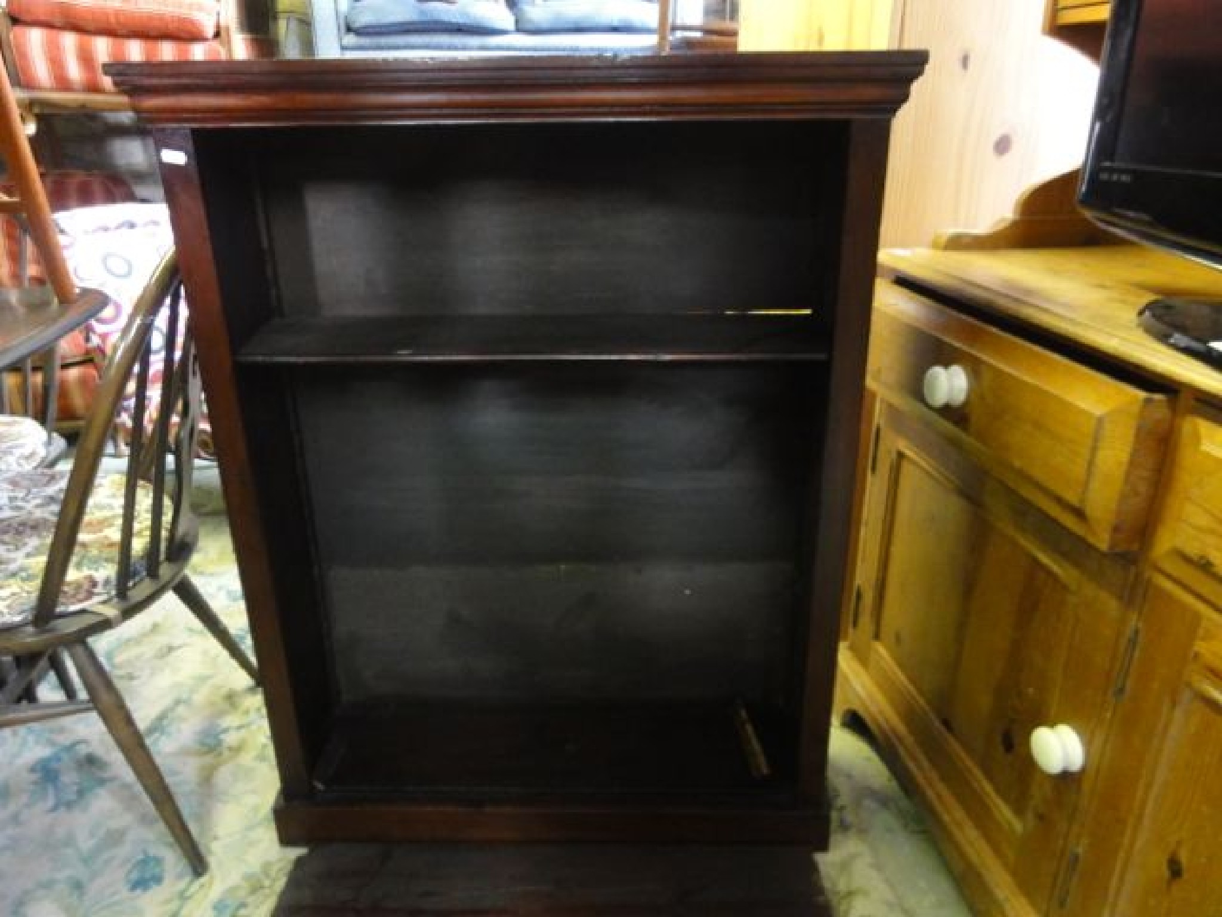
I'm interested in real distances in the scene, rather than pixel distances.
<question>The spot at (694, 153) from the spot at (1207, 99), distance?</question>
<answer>Straight line: 0.60 m.</answer>
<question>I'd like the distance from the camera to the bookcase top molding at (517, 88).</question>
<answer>Around 1.35 m.</answer>
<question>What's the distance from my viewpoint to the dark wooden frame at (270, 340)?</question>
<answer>That's 1.55 m.</answer>
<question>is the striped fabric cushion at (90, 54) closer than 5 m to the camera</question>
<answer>Yes.</answer>
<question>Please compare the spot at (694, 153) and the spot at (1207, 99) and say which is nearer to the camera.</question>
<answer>the spot at (1207, 99)</answer>
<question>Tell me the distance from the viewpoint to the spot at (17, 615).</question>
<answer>The depth is 1.59 m.</answer>
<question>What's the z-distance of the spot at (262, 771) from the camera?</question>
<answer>That's 1.94 m.</answer>
